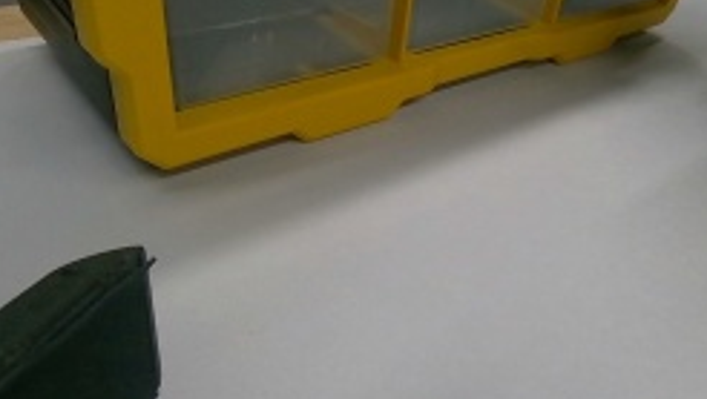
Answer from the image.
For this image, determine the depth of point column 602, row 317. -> 22.1 cm
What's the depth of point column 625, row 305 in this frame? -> 22.7 cm
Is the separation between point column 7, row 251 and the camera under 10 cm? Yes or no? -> no
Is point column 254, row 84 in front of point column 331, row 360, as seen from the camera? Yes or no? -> no
